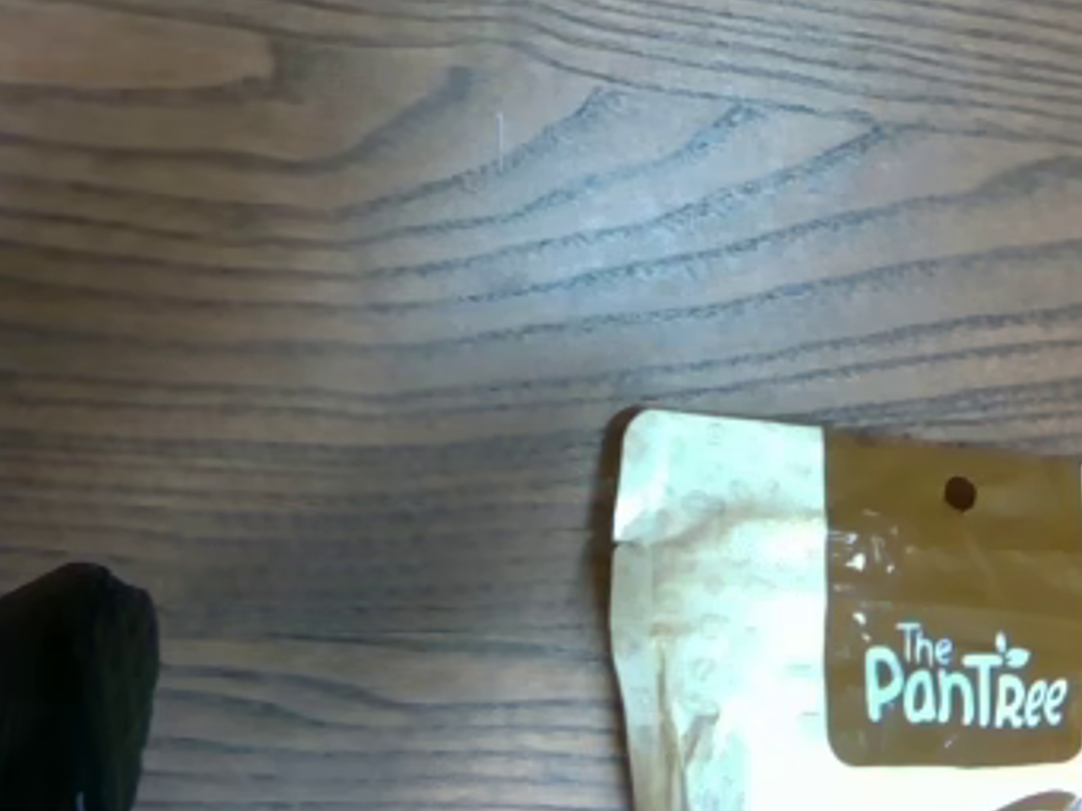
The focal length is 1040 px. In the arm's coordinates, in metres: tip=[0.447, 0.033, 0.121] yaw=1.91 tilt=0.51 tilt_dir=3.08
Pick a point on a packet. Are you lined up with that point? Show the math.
Packet: pixel (879, 593)
Where the gripper would land: (502, 422)
Gap right in the image ≈ 0.076 m
Gap up in the image ≈ -0.034 m
Image right, in the arm's axes = (cos(yaw), sin(yaw)) = (cos(1.91), sin(1.91)) = (-0.333, 0.943)
Image up, in the arm's axes = (-sin(yaw), cos(yaw)) = (-0.943, -0.333)
Move = gap right · image right + gap up · image up = 0.076 · (-0.333, 0.943) + (-0.034) · (-0.943, -0.333) = (0.007, 0.083) m
Goal = tip + move = (0.447, 0.033) + (0.007, 0.083) = (0.454, 0.116) m
Distance to move = √(0.007² + 0.083²) = 0.083 m
Lined up (within 0.02 m)? 0.083 ≥ 0.02, so no
